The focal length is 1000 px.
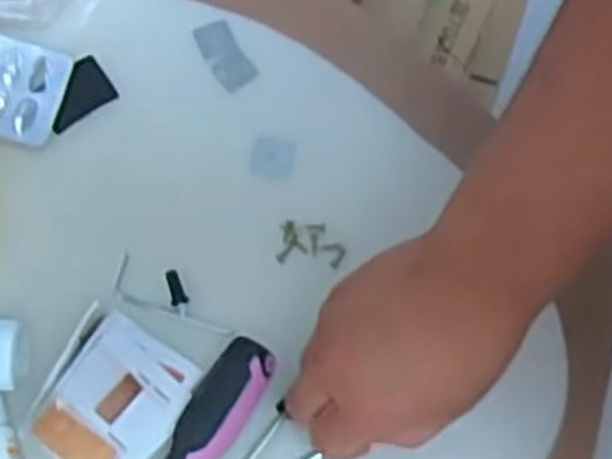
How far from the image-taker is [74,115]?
0.535 m

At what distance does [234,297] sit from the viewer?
51.2 centimetres

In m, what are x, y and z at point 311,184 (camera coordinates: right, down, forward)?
(0.003, -0.024, 0.527)

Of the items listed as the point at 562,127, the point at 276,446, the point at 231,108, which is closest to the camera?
the point at 562,127

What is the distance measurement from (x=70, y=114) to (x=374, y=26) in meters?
0.628

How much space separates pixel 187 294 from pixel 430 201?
0.133 metres

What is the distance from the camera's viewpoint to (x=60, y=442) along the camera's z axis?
485 millimetres

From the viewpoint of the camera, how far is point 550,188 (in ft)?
1.210

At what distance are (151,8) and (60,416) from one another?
0.751 feet

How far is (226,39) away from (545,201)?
242 mm

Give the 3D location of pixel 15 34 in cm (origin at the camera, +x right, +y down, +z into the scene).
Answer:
(-15.8, -10.6, 53.7)

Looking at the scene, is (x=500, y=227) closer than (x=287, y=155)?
Yes

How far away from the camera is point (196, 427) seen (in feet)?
1.531

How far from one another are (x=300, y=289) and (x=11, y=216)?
0.507ft

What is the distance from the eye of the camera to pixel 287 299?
51.1 cm

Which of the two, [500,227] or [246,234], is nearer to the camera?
[500,227]

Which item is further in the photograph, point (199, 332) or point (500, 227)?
point (199, 332)

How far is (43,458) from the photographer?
1.578 ft

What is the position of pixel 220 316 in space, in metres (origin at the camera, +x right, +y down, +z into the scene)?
(-0.043, 0.044, 0.508)

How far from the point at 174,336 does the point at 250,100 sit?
5.33 inches

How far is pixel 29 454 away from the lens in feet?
1.573

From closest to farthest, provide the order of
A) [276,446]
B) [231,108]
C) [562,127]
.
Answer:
[562,127] < [276,446] < [231,108]

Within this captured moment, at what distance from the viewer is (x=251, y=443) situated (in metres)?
0.486
